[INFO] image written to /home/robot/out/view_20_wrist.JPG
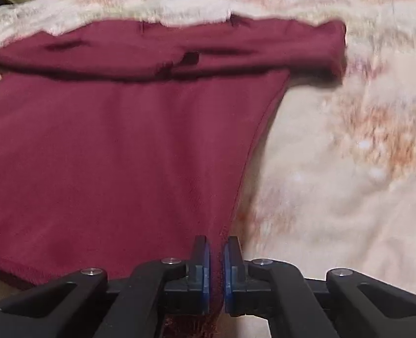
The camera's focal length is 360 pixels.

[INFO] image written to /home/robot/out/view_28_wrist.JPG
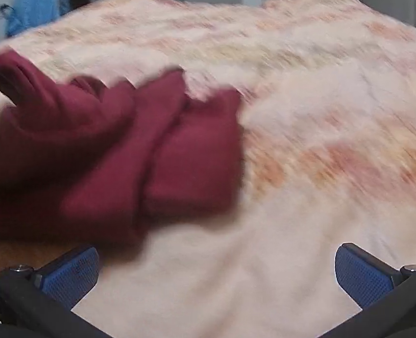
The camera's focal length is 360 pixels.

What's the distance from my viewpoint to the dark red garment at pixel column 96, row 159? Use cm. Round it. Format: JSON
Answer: {"result_cm": 24}
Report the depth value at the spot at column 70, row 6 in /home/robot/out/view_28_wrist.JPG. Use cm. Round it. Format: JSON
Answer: {"result_cm": 266}
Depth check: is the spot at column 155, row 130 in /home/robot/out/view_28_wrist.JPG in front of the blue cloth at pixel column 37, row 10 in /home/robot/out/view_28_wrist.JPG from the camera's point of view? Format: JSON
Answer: {"result": true}
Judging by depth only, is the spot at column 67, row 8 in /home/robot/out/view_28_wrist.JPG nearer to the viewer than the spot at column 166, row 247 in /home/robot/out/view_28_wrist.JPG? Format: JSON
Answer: {"result": false}
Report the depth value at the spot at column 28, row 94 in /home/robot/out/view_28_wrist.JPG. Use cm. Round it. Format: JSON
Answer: {"result_cm": 19}
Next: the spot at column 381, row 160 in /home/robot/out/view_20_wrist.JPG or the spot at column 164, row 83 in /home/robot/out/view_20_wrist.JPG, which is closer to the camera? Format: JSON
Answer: {"result": "spot at column 381, row 160 in /home/robot/out/view_20_wrist.JPG"}
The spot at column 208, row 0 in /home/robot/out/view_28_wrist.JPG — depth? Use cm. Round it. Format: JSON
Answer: {"result_cm": 274}
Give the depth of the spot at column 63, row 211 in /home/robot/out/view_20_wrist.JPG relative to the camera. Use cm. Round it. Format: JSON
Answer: {"result_cm": 22}
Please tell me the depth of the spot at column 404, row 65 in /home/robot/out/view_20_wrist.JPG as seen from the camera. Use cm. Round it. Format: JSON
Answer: {"result_cm": 41}
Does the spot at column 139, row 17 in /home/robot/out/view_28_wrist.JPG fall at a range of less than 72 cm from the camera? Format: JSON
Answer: {"result": false}
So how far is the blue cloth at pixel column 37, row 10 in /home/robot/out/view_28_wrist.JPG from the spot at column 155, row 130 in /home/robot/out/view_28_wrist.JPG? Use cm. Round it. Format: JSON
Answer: {"result_cm": 278}
